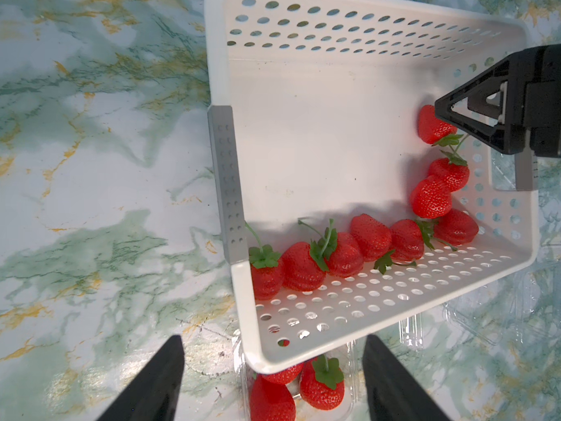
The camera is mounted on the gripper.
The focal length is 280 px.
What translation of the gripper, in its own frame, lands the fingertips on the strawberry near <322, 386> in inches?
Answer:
right by 1.9 inches, down by 6.2 inches and forward by 3.2 inches
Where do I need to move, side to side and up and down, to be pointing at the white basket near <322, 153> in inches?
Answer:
right by 2.1 inches and up by 0.1 inches
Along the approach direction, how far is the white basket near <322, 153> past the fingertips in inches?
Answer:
7.5 inches
